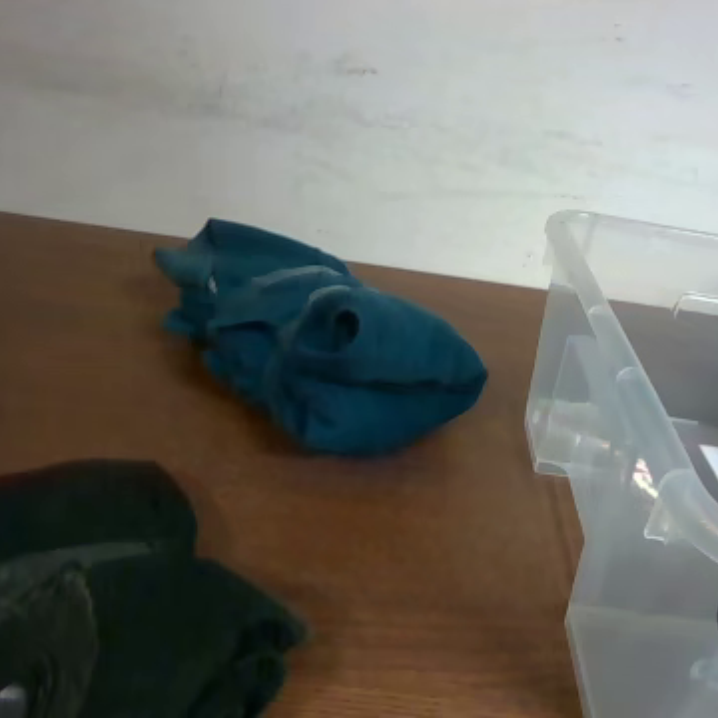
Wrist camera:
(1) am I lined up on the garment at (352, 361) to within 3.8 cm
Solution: no
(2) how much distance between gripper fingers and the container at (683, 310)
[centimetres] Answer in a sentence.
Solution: Measured at the fingertips, my distance to the container at (683, 310) is 37.2 cm.
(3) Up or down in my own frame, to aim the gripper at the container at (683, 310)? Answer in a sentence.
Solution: In the end effector's frame, pointing straight at the container at (683, 310) requires the gripper to move down.
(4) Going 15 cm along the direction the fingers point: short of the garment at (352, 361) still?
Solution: yes
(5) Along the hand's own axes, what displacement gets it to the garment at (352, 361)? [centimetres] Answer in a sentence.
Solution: The fingertips will meet the garment at (352, 361) after a gripper-frame move of 3.4 cm left, 8.6 cm down and 25.1 cm forward.
